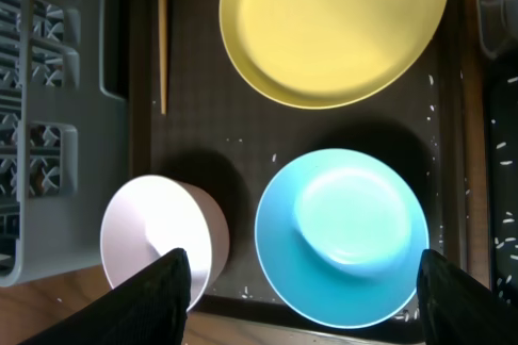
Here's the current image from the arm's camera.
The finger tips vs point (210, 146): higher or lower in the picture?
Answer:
In the picture, the finger tips appear lower than point (210, 146).
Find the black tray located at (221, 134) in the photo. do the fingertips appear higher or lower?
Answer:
In the photo, the fingertips appear lower than the black tray located at (221, 134).
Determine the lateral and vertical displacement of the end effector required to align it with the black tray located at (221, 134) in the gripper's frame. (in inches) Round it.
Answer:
It's 3 inches left and 2 inches down.
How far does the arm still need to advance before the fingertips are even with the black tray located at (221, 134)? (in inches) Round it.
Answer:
Something like 9 inches.
